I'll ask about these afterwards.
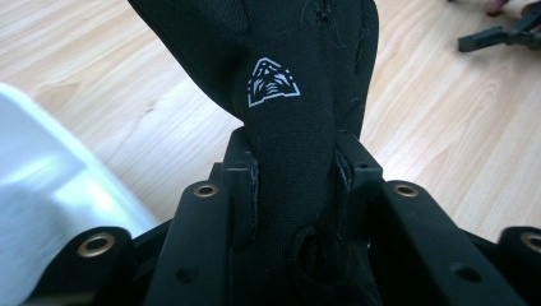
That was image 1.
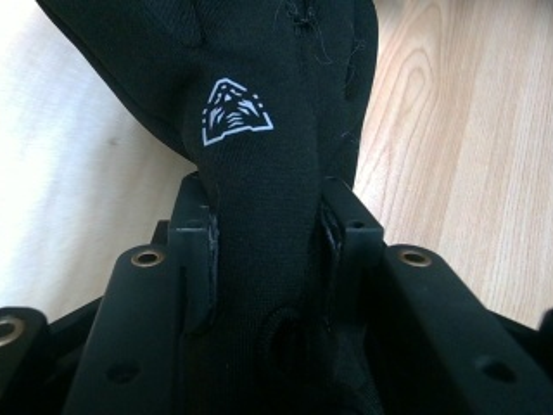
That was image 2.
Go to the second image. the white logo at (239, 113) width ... 0.6 in.
